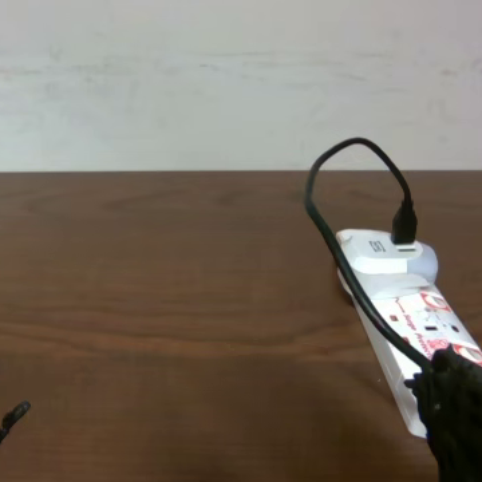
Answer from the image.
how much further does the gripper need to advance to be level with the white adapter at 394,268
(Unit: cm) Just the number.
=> 22.1
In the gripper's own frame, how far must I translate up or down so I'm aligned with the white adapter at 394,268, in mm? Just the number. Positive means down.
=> 87
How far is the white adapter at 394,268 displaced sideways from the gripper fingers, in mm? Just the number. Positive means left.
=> -150
